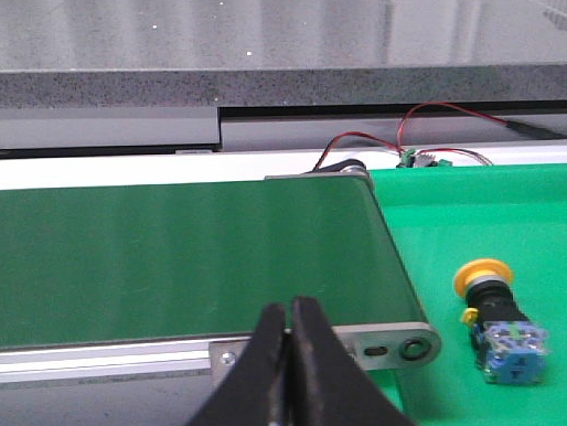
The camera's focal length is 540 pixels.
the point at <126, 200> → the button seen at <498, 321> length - 25 cm
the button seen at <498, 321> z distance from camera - 32 cm
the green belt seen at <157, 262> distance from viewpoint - 31 cm
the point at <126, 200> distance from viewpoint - 37 cm
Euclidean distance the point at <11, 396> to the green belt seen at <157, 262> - 10 cm
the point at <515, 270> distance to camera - 40 cm
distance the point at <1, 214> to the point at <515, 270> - 36 cm
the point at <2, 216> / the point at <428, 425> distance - 29 cm
